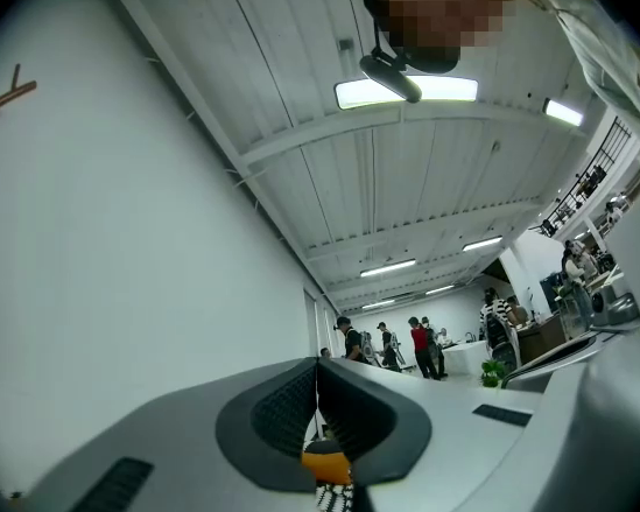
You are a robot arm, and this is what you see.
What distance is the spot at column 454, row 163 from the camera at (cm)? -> About 193.5 cm.
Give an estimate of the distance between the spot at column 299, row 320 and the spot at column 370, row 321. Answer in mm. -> About 4290 mm.
